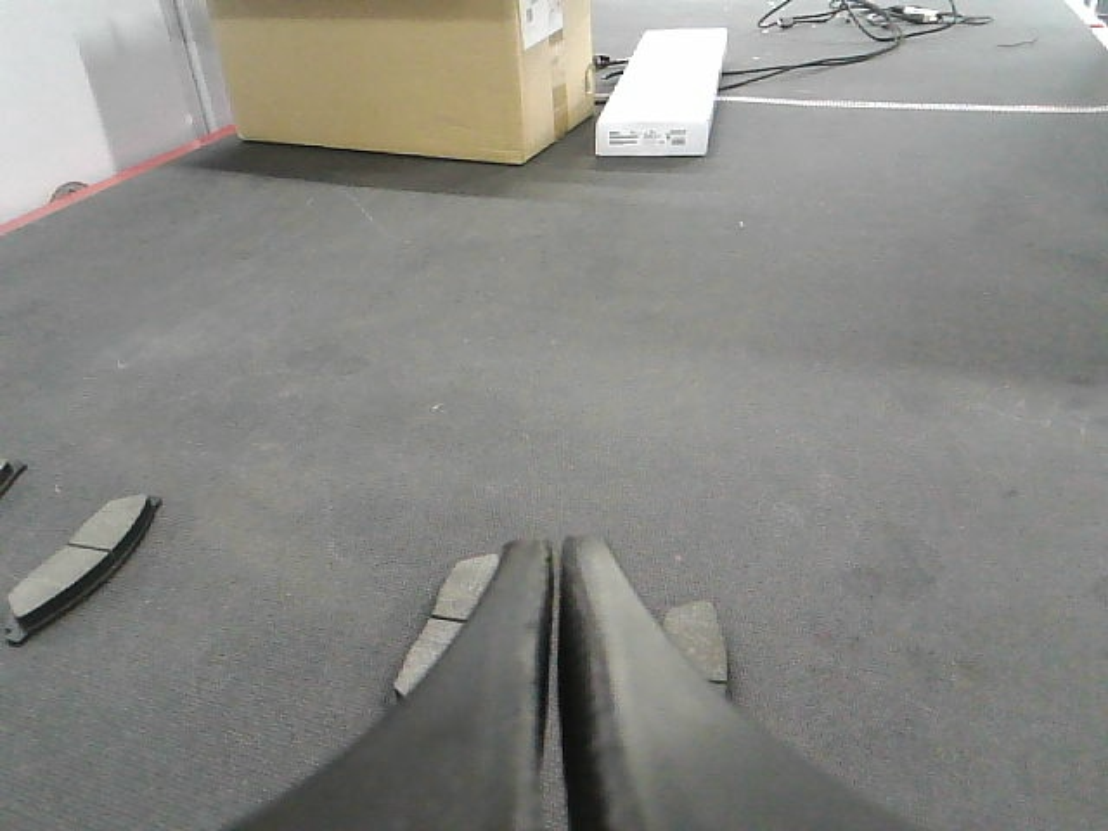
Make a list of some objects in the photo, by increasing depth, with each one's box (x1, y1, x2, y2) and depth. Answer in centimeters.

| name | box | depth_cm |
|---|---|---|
| curved gray brake pad | [661, 601, 729, 686] | 41.3 |
| curved gray brake pad | [393, 554, 500, 698] | 45.2 |
| curved gray brake pad | [5, 495, 161, 644] | 49.1 |
| brown cardboard box | [208, 0, 592, 163] | 103.8 |
| white rectangular box | [596, 28, 727, 156] | 111.4 |

